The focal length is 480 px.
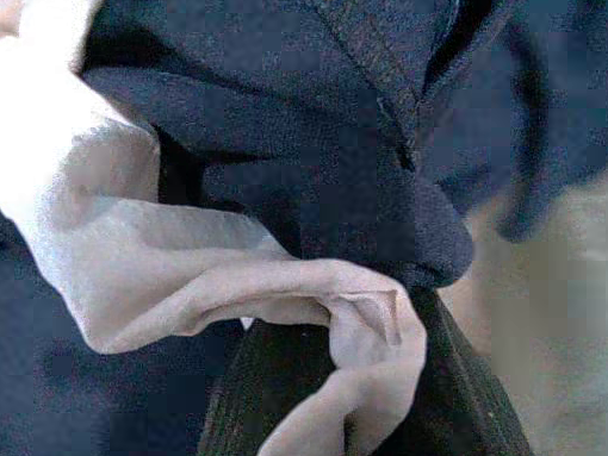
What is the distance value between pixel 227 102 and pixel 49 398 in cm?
8.4

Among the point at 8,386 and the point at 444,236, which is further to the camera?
the point at 8,386

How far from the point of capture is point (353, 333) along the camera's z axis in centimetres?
6.3

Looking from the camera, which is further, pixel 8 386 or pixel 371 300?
pixel 8 386

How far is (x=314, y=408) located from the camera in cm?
5.7

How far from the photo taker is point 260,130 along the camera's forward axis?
7.6 cm

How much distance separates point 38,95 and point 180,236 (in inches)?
1.52

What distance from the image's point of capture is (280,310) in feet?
0.214

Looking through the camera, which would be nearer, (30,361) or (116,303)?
(116,303)

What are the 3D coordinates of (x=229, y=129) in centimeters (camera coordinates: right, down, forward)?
(-1.2, -1.6, 7.8)

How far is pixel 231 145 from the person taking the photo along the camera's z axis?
0.078 m

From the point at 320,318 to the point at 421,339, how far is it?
0.014 m

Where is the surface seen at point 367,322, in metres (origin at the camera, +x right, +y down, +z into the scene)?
(0.008, 0.012, 0.063)

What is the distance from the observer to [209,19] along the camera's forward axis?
0.076 m

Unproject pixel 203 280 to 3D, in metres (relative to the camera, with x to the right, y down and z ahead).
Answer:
(-0.014, 0.007, 0.065)

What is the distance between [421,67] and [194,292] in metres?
0.048

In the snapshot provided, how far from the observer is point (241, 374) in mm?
63

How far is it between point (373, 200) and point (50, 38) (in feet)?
0.220

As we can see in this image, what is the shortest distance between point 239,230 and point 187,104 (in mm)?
23

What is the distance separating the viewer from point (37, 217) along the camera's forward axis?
7.3 centimetres

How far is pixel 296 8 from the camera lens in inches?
2.76
